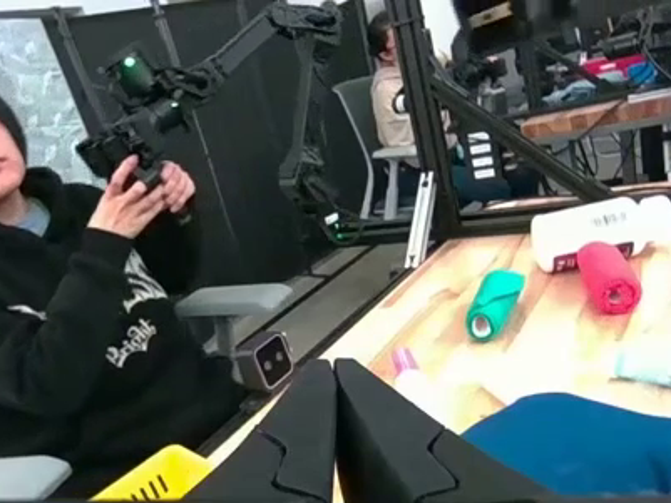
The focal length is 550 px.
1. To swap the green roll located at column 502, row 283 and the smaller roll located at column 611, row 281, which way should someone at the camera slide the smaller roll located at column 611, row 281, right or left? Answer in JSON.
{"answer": "left"}
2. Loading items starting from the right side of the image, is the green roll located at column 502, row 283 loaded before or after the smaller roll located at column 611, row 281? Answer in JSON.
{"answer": "after"}
